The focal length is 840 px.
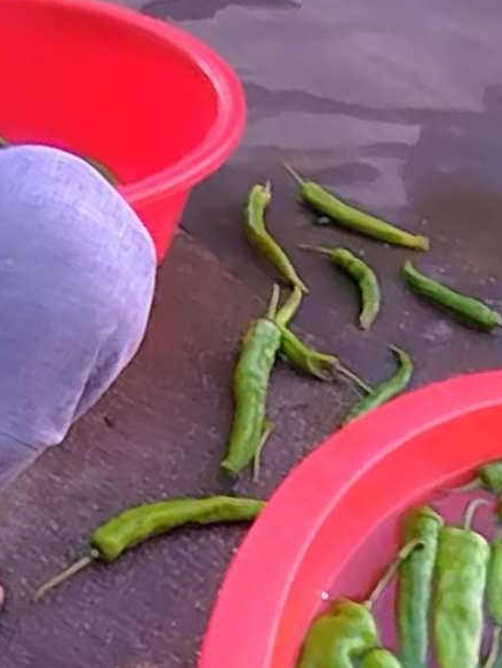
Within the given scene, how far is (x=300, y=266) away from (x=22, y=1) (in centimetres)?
48.9

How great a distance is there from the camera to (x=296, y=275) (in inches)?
40.97

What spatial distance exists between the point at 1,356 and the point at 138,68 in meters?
0.805

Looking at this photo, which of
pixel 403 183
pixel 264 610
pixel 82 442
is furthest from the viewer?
pixel 403 183

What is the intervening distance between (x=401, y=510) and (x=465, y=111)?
3.528 feet

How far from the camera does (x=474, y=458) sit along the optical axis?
0.665 meters

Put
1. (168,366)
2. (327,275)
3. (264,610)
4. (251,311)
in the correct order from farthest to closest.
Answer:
(327,275), (251,311), (168,366), (264,610)

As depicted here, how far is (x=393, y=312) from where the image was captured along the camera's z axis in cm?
105.0

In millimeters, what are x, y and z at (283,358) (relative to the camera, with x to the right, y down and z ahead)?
(36, 27, 910)

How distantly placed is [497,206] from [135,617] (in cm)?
89.1

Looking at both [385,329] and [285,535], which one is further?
[385,329]

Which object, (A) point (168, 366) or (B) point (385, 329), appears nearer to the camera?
(A) point (168, 366)

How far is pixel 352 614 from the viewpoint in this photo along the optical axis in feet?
1.802

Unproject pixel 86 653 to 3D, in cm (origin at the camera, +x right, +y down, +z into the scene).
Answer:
(-12.2, 23.6, 61.1)

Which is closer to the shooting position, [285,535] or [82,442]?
[285,535]

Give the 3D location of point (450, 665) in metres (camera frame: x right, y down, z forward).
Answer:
(0.128, 0.213, 0.531)

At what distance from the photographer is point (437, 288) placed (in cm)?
107.3

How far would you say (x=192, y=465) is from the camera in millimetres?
782

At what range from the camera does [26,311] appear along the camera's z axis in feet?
1.110

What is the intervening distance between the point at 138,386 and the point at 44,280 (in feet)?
1.720

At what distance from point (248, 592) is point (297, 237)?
703mm

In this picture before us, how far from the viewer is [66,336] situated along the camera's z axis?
1.137 ft

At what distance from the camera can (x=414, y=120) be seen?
1489 millimetres
